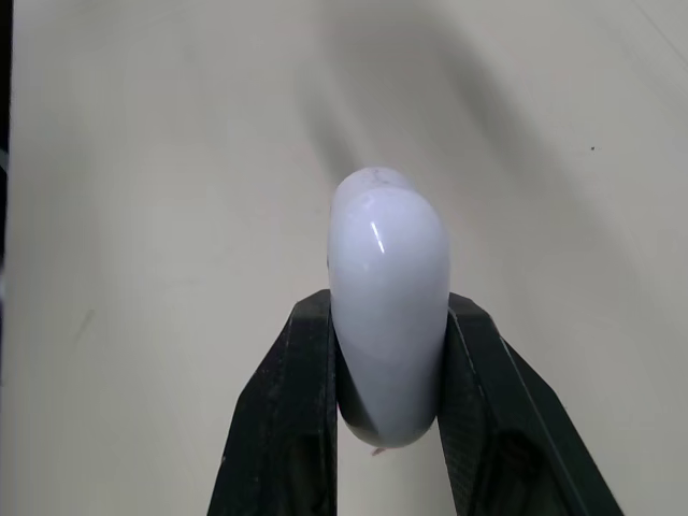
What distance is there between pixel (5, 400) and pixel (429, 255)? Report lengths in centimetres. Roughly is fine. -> Approx. 20 centimetres.
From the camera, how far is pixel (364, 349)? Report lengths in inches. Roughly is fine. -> Approx. 3 inches.
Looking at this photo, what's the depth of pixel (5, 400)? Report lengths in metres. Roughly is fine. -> Approx. 0.17 metres.
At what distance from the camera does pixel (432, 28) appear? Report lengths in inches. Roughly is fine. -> Approx. 10 inches.
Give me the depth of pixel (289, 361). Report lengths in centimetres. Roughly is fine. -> Approx. 6 centimetres.
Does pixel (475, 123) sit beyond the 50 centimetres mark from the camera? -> No.
